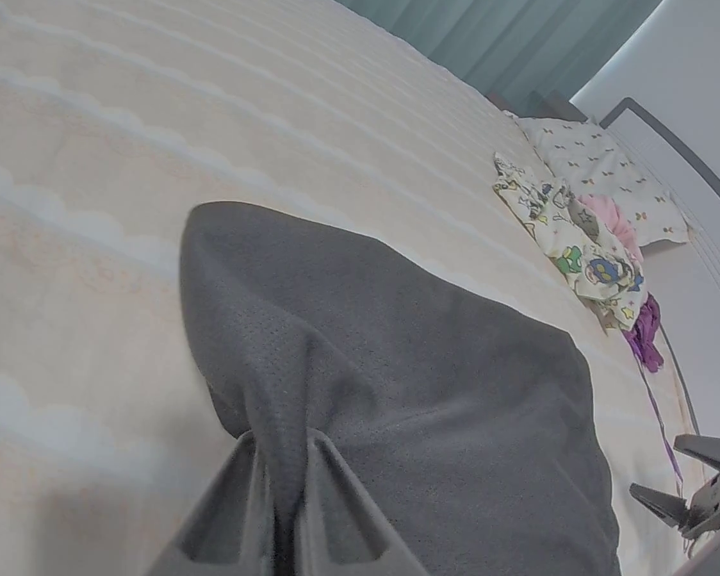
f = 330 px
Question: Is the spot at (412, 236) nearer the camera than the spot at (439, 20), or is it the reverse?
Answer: The spot at (412, 236) is nearer.

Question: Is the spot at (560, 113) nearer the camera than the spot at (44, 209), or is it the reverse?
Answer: The spot at (44, 209) is nearer.

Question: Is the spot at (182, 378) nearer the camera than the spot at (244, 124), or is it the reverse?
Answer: The spot at (182, 378) is nearer.

